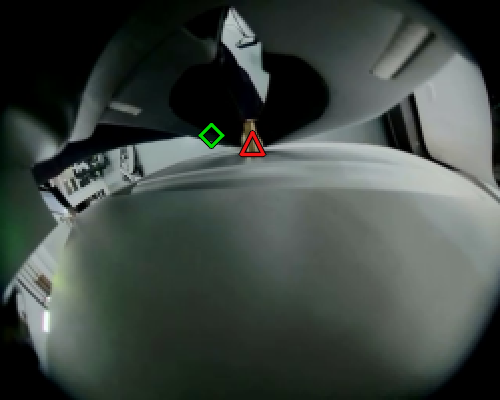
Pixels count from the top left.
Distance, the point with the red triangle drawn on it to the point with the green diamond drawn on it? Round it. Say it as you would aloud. three centimetres
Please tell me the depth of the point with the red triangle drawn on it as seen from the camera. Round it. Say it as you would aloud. seven centimetres
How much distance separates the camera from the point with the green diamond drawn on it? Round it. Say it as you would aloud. six centimetres
